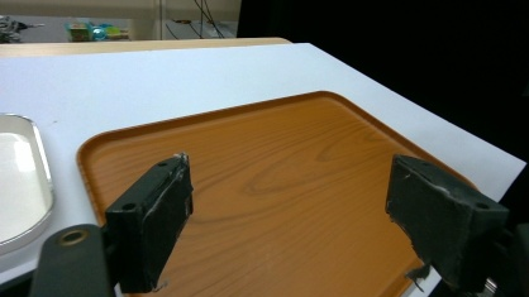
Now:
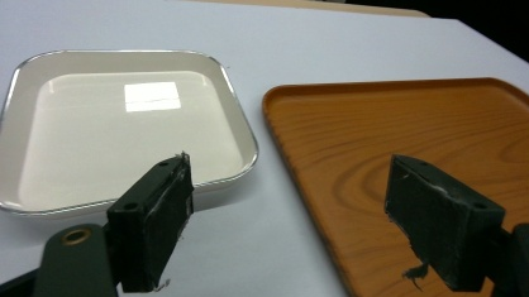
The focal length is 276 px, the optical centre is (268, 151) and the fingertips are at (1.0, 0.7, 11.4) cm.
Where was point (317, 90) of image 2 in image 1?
[145, 130]
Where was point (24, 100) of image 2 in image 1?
out of view
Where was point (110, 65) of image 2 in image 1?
out of view
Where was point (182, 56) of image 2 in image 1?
out of view
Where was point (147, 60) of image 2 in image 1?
out of view
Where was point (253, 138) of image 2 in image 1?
[52, 191]
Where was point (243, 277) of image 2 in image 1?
out of view
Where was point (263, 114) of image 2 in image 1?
[77, 164]
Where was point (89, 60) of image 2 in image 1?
out of view
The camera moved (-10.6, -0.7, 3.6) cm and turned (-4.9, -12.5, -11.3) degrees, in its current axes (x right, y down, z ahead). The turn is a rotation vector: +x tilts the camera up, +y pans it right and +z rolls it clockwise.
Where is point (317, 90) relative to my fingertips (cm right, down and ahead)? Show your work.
Match in image 1: (145, 130)
Lens distortion: small
With the camera's turn undone = (145, 130) rotated by (4.9, 12.5, 11.3) degrees = (219, 91)
Disparity in x = 219 − 317 = -98 px
Pixels from centre = 219 − 268 = -49 px
Depth = (focal length × move right − pixels from centre × move ahead) / disparity = (276 × (-10.6) − (-49) × 3.6) / (-98) = (-2925.6 − (-176.4)) / (-98) = -2749.2 / (-98) = 28.1 cm
Right of the camera = (x − centre x) × depth / focal length = (317 − 268) × 28.1 / 276 = 5.0 cm
Down from the camera = (y − centre y) × depth / focal length = (90 − 151) × 28.1 / 276 = -6.2 cm
From the fingertips = (right, down, depth) − fingertips = (5.0, -6.2, 28.1) − (1.0, 0.7, 11.4) = (4.0, -6.9, 16.7) cm
Between the fingers? no
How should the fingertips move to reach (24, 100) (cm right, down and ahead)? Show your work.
Match in image 1: out of view, so can't triangulate
Estimated depth ≈ 20.5 cm
Right of the camera ≈ -18.3 cm
Down from the camera ≈ -3.9 cm
From the fingertips = (right, down, depth) − fingertips = (-18.3, -3.9, 20.5) − (1.0, 0.7, 11.4) = (-19.3, -4.6, 9.1) cm
Between the fingers? no
